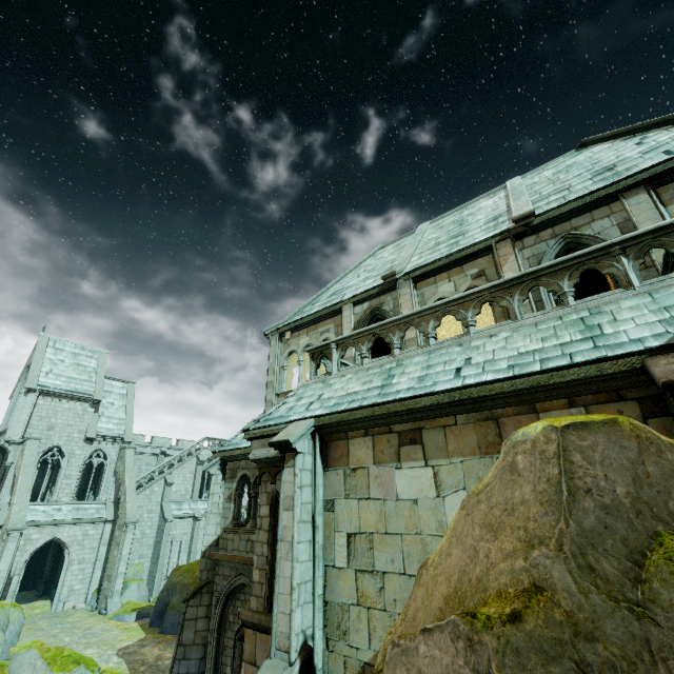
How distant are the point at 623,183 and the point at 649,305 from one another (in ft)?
17.0

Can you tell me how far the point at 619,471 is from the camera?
9.93ft

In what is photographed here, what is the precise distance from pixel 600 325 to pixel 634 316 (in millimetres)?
462

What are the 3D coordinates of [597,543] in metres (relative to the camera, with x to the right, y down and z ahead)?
(2.13, 1.69, 2.75)

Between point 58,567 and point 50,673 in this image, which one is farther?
point 58,567

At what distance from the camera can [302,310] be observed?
672 inches

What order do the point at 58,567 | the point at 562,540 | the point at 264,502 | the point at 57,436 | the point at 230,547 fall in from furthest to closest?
the point at 58,567, the point at 57,436, the point at 230,547, the point at 264,502, the point at 562,540

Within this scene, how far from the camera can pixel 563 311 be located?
6.61 m

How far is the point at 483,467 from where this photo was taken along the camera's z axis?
5855mm

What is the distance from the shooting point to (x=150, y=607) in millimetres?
24109

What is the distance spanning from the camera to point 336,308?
14.0m

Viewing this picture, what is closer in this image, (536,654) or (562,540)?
(536,654)

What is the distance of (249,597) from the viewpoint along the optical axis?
1113 cm

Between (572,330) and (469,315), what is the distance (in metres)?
2.24

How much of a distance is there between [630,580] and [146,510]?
128 feet

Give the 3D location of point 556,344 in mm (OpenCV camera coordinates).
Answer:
(3864, 139, 5930)

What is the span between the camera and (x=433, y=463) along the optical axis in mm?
6406

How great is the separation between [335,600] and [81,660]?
16452 mm

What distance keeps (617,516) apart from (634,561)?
318 millimetres

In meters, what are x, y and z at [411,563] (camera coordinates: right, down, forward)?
(1.34, 4.09, 6.07)

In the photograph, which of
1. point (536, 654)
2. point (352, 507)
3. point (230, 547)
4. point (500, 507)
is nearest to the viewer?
point (536, 654)

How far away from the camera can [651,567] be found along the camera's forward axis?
254cm
